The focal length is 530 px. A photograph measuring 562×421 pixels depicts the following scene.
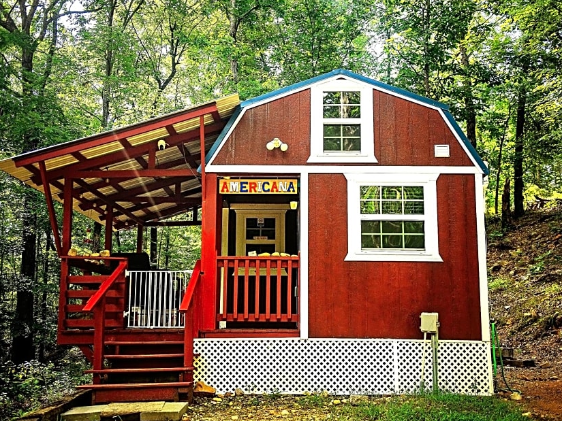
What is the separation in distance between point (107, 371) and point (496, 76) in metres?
14.9

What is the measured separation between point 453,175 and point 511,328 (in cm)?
650

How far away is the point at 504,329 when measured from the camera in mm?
13009

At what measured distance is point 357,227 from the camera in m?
8.05

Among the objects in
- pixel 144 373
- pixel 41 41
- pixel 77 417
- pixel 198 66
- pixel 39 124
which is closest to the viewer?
pixel 77 417

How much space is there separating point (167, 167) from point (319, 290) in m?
4.42

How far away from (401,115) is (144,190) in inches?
209

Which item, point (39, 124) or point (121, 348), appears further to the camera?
point (39, 124)

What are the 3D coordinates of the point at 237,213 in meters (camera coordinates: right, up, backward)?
(-0.89, -0.07, -10.78)

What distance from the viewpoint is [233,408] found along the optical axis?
6855 millimetres

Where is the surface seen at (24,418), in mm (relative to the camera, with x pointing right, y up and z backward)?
(-2687, -2187, -5498)

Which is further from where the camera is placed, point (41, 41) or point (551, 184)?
point (551, 184)

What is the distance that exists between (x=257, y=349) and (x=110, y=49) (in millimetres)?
13276

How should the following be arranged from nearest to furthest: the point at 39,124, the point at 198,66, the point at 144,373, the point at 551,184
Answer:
1. the point at 144,373
2. the point at 39,124
3. the point at 551,184
4. the point at 198,66

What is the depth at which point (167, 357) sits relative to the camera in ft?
24.0

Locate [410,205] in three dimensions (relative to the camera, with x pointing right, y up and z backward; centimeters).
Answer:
(198, 7, -811)

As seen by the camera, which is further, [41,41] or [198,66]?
[198,66]

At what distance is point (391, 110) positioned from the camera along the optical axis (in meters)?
8.31

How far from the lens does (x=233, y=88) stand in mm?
18583

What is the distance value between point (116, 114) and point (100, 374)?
13.5 m

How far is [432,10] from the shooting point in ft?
52.2

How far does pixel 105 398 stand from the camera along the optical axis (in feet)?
21.8

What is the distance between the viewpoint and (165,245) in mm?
22328
